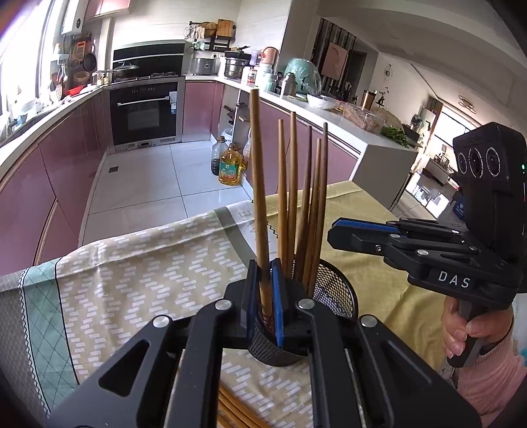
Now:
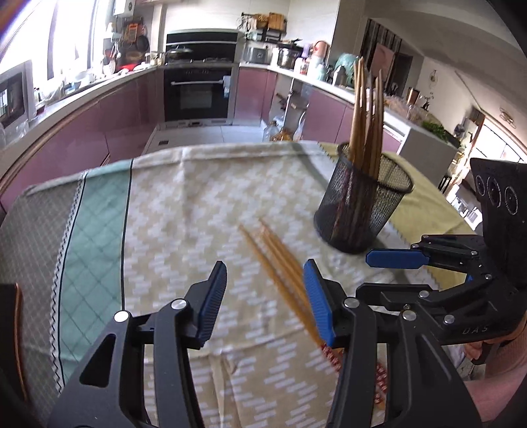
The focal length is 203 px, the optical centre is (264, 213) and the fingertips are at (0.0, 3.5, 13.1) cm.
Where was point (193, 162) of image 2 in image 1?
[110, 267]
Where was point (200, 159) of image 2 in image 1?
[116, 262]
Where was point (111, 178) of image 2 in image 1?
[42, 289]
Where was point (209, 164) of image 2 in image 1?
[126, 267]
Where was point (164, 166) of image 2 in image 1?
[84, 274]
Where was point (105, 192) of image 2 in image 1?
[43, 308]
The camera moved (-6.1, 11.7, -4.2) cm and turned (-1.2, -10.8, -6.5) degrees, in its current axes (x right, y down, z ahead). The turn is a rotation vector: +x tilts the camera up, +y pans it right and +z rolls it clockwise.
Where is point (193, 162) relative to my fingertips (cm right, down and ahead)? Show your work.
Same point in image 1: (110, 267)
Lens distortion: too large to triangulate
Estimated depth ≈ 27.4 cm
Right of the camera ≈ -10.2 cm
Down from the camera ≈ -7.3 cm
From the fingertips = (right, down, depth) - fingertips = (-10.2, -7.3, 27.4) - (0.0, 3.5, 13.1) = (-10.2, -10.8, 14.3) cm
Between the fingers? no
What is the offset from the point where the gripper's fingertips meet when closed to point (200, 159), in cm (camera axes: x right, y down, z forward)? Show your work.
Same point in image 1: (116, 262)
Lens distortion: too large to triangulate
Estimated depth ≈ 28.1 cm
Right of the camera ≈ -9.4 cm
Down from the camera ≈ -7.9 cm
From the fingertips = (right, down, depth) - fingertips = (-9.4, -7.9, 28.1) - (0.0, 3.5, 13.1) = (-9.4, -11.4, 15.0) cm
Between the fingers? no
